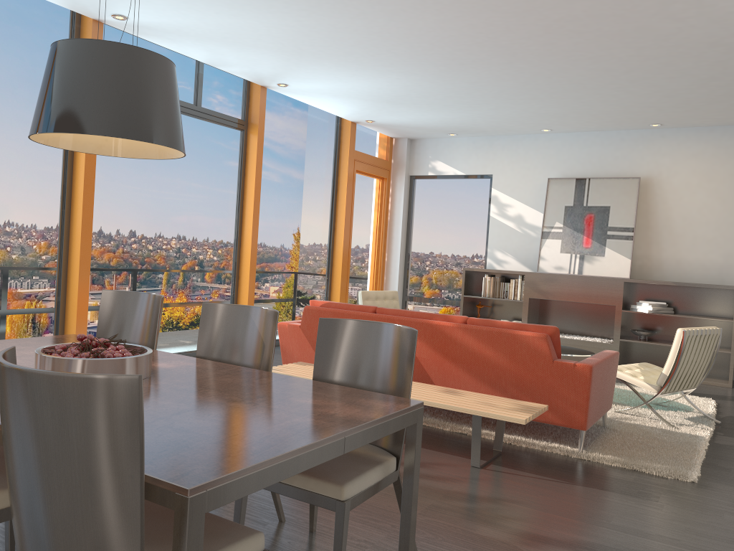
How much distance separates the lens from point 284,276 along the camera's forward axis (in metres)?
8.35

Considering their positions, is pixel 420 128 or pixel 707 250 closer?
pixel 707 250

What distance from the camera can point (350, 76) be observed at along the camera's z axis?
6.80m

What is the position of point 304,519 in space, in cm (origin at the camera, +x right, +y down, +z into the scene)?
(-29, 116, 297)

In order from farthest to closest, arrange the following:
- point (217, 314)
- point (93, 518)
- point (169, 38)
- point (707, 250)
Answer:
point (707, 250)
point (169, 38)
point (217, 314)
point (93, 518)

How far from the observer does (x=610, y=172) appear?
8.63 meters

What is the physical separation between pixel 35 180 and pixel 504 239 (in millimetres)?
6287

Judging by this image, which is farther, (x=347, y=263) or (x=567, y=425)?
(x=347, y=263)

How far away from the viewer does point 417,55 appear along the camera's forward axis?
596cm

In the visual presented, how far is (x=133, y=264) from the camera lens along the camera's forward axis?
248 inches

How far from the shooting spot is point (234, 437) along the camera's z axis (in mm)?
1794

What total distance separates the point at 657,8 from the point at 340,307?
3.22 m

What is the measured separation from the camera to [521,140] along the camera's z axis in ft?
30.4

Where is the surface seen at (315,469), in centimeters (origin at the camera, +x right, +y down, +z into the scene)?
(-18, 71, 226)

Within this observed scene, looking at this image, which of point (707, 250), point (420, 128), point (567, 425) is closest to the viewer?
point (567, 425)

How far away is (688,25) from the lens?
4834mm

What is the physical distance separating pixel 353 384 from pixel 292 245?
5847mm

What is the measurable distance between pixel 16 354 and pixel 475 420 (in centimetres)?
250

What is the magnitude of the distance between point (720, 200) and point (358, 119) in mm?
4814

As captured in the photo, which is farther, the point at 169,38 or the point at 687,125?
the point at 687,125

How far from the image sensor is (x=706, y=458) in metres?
4.39

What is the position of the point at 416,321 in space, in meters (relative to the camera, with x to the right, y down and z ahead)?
(0.36, 0.38, 4.70)

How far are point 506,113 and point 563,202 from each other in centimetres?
158
